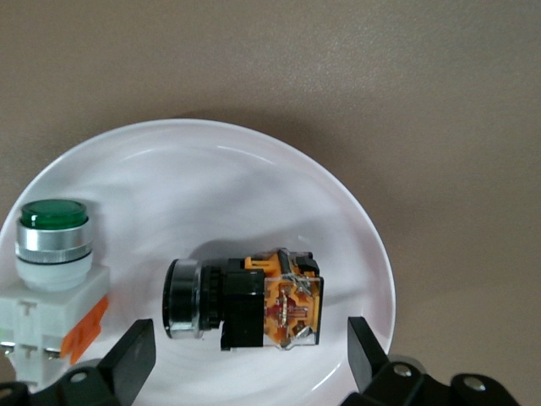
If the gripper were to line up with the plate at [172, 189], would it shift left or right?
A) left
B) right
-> A) left
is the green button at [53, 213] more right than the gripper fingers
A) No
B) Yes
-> A) No
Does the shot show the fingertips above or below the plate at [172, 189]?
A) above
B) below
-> B) below
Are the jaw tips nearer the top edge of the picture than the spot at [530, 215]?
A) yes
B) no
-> B) no
